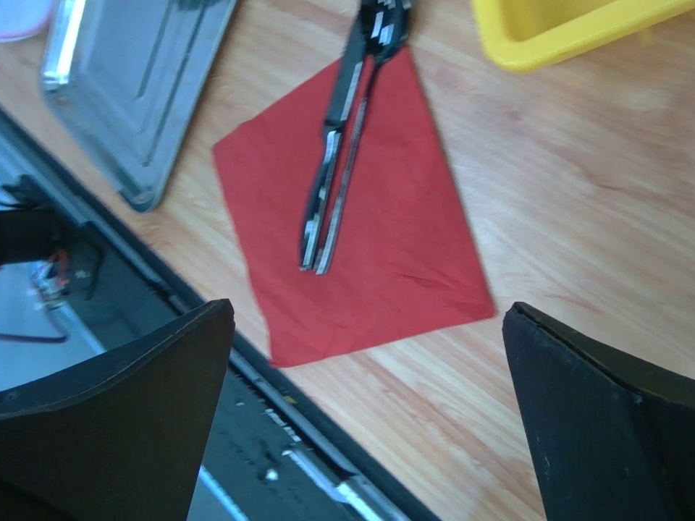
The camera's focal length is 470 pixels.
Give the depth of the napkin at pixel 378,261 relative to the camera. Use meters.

0.331 m.

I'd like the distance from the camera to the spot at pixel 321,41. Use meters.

0.338 m.

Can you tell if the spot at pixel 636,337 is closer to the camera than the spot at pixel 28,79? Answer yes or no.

Yes.

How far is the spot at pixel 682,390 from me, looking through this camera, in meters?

0.075 m.

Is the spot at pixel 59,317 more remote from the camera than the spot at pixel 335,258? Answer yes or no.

Yes.

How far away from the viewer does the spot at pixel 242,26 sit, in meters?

0.380 m.

